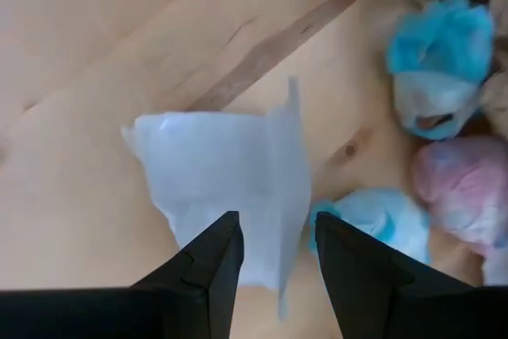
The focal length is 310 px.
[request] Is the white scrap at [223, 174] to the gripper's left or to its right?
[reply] Left
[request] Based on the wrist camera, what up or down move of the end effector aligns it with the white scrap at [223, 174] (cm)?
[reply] Up by 1.2 cm
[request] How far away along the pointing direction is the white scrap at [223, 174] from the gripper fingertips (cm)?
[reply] 2.0 cm
